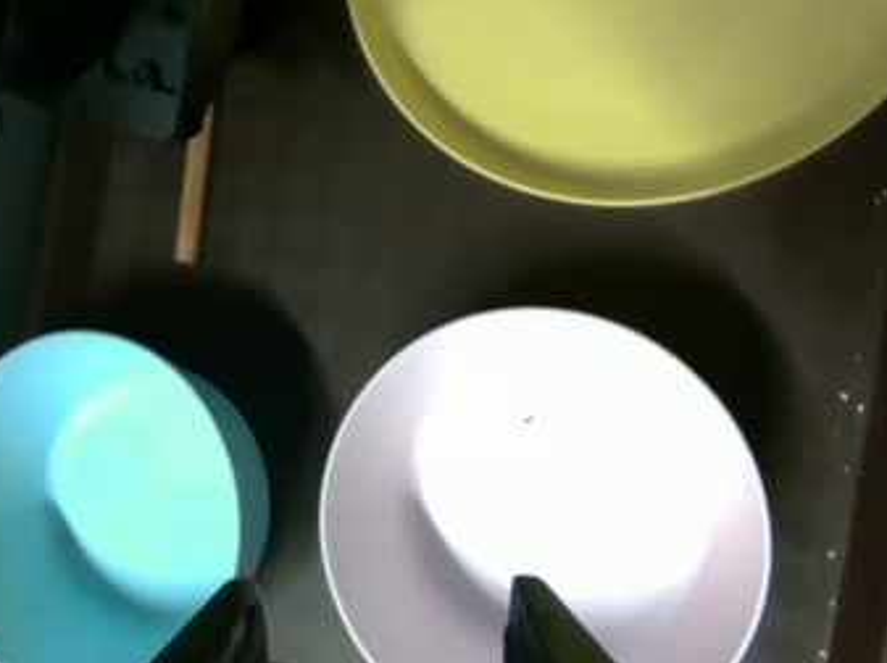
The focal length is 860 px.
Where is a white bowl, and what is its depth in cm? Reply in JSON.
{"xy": [543, 459], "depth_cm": 27.1}
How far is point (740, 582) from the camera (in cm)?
22.5
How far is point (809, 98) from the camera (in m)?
0.247
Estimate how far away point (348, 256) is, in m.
0.297
